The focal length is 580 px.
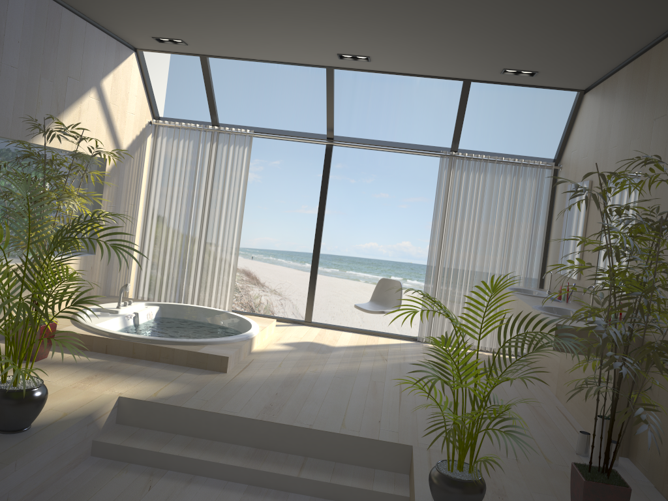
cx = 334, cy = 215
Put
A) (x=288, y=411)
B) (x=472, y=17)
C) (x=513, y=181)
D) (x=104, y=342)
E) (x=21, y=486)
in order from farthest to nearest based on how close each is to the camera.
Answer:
(x=513, y=181) → (x=104, y=342) → (x=472, y=17) → (x=288, y=411) → (x=21, y=486)

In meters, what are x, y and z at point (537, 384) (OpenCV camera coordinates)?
(1.81, 1.50, 5.15)

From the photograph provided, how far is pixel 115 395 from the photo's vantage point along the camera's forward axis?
11.9ft

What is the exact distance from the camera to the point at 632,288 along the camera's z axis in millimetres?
2528

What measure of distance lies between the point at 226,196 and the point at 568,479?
450 centimetres

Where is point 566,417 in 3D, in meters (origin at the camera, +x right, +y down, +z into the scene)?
(1.73, 1.50, 4.31)

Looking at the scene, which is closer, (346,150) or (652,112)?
(652,112)

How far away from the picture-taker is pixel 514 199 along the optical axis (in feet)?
20.2

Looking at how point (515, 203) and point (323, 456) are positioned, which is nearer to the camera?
point (323, 456)

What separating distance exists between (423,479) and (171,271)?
4358 mm

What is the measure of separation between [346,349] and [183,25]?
3.32 metres

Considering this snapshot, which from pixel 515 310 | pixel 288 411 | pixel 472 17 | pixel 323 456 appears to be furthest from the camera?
pixel 515 310

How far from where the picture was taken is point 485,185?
6.14m

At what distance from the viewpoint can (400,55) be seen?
513cm

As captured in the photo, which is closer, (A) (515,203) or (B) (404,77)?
(A) (515,203)

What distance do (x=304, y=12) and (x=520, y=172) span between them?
119 inches

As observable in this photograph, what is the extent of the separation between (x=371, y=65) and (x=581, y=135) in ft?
6.91

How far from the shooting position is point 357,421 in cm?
368

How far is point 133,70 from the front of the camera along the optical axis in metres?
6.08

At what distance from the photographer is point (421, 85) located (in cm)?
1654

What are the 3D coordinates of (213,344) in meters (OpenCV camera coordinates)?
(-0.97, 1.03, 4.66)

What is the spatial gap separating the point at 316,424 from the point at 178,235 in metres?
3.60

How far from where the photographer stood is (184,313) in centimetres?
598
